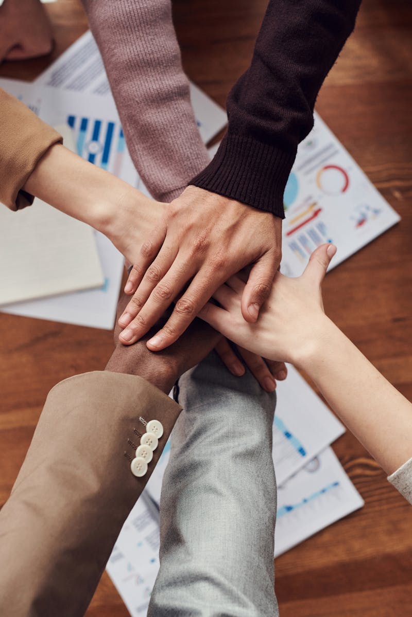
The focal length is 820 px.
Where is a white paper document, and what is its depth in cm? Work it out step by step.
Location: (288, 431)
Opposite edges: (148, 491), (331, 412)
Size in the image = √((331 − 148)² + (491 − 412)²) = 199 px
Actual size ≈ 24.6 cm
Distance from the camera = focal length × actual size ÷ size in the image = 820 × 24.6 ÷ 199 = 101.4 cm
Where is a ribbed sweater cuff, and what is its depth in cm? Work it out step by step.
Location: (248, 173)
Opposite edges: (208, 164), (285, 182)
Size in the image = √((285 − 208)² + (182 − 164)²) = 79 px
Actual size ≈ 8.1 cm
Distance from the camera = focal length × actual size ÷ size in the image = 820 × 8.1 ÷ 79 = 84.1 cm
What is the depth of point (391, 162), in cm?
105.9
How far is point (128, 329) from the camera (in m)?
0.818
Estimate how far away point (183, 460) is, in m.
0.819
